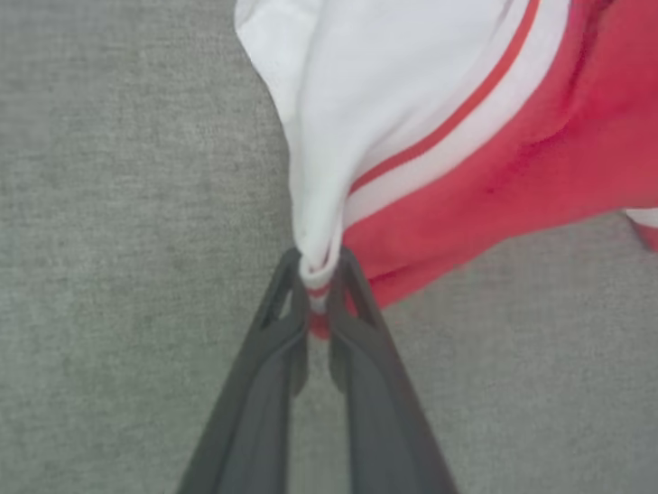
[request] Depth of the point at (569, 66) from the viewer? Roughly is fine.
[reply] 143 millimeters
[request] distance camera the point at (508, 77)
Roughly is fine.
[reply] 141 millimeters
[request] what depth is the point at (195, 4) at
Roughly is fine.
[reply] 139 millimeters
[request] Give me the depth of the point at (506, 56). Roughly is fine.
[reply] 142 millimeters
